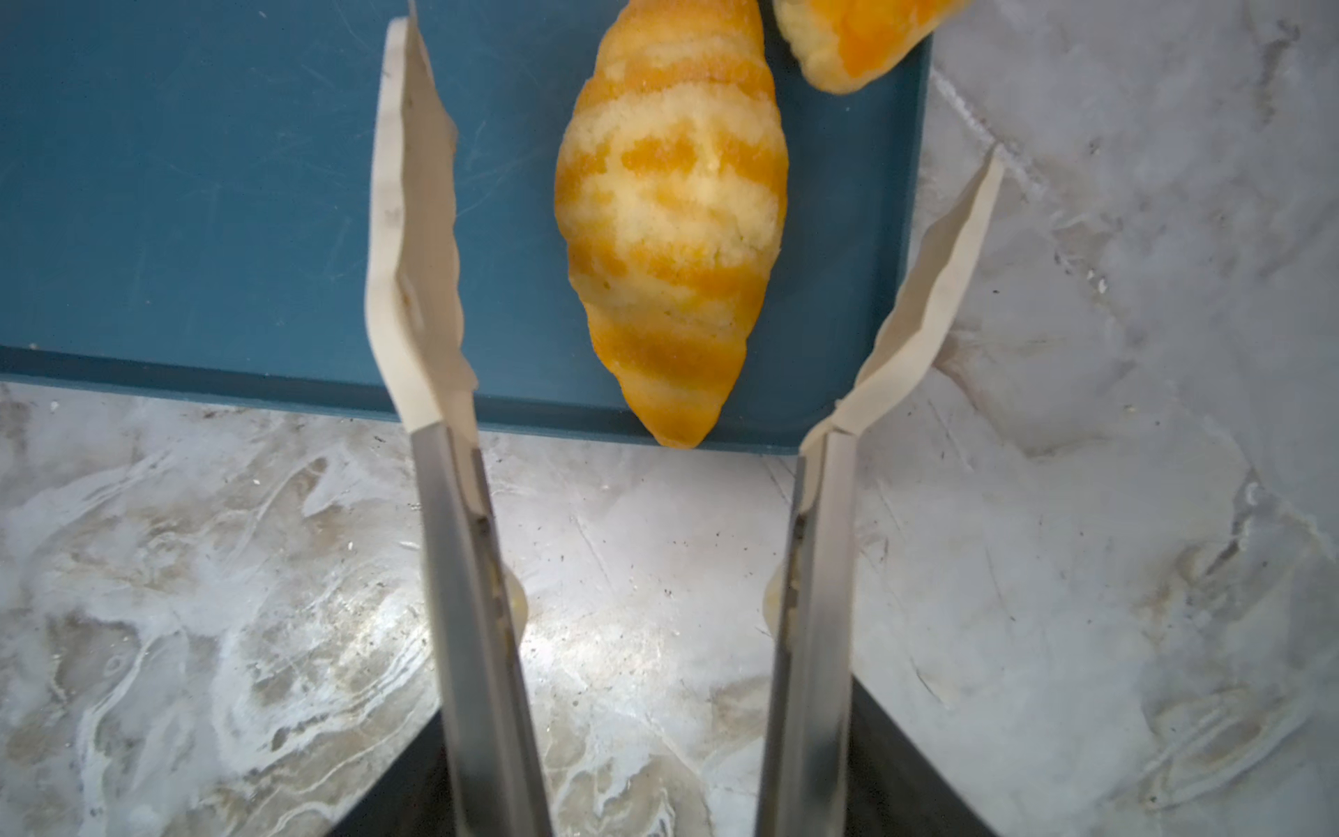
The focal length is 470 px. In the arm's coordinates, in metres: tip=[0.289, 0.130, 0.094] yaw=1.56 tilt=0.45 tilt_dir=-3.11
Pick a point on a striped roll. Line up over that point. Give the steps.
Striped roll: at (670, 217)
Spot straight below the gripper: (658, 554)
Error right in the image ≈ 0.004 m
Error up in the image ≈ 0.097 m
Image right, in the arm's axes = (cos(yaw), sin(yaw)) = (cos(1.56), sin(1.56)) = (0.011, 1.000)
Image up, in the arm's axes = (-sin(yaw), cos(yaw)) = (-1.000, 0.011)
Move = error right × image right + error up × image up = 0.004 × (0.011, 1.000) + 0.097 × (-1.000, 0.011) = (-0.097, 0.005) m
Goal = tip + move = (0.289, 0.130) + (-0.097, 0.005) = (0.192, 0.135) m
Length of the move = √((-0.097)² + 0.005²) = 0.097 m
Lined up already (within 0.02 m)? 0.097 ≥ 0.02, so no
